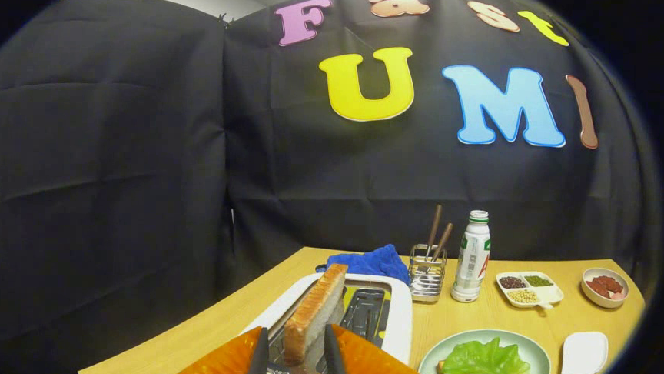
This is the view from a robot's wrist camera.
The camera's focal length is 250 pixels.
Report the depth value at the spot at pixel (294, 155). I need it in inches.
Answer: The spot at pixel (294, 155) sits about 33.5 inches away.
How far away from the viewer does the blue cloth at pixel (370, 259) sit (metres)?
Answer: Its depth is about 0.524 metres.
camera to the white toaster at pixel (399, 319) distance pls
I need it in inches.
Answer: It's 6.4 inches away.
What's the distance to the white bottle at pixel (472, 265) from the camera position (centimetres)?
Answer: Roughly 41.2 centimetres.
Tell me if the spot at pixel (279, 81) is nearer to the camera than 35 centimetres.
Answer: nope
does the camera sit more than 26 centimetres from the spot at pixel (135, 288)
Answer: yep
